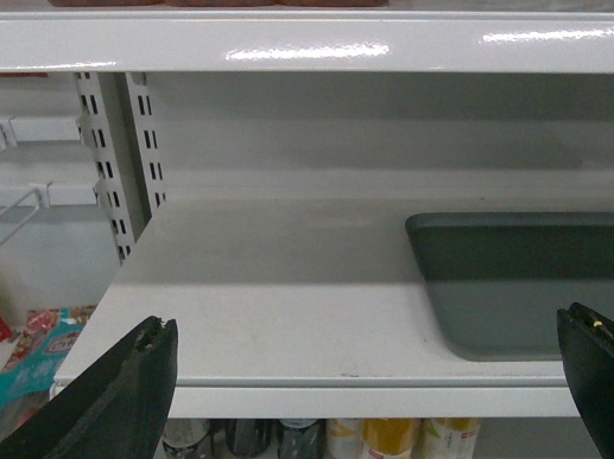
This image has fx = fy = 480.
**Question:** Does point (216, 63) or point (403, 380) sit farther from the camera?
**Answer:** point (403, 380)

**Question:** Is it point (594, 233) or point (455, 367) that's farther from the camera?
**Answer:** point (594, 233)

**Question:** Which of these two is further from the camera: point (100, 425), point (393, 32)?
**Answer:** point (393, 32)

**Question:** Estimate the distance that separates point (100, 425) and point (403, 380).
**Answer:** around 36.3 centimetres

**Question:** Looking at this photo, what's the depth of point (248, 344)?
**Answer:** around 44.8 centimetres

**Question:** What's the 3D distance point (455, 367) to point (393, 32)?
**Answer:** around 29.2 centimetres

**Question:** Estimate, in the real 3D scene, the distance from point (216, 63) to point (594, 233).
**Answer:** around 55.7 centimetres

